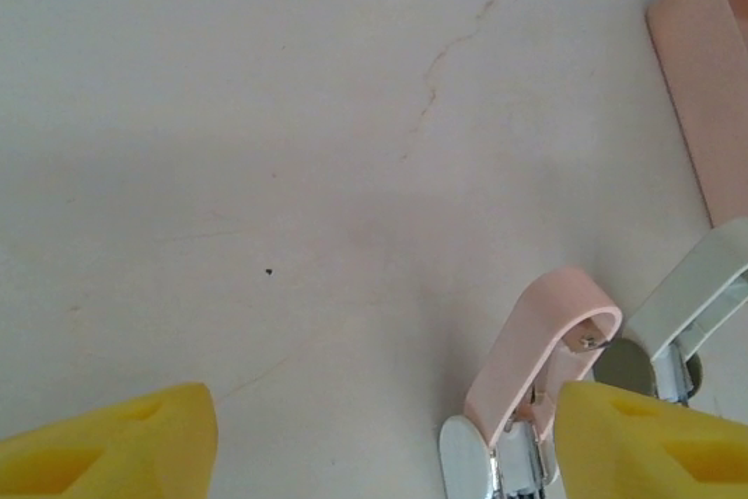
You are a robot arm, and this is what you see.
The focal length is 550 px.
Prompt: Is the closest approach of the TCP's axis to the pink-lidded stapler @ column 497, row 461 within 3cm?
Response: no

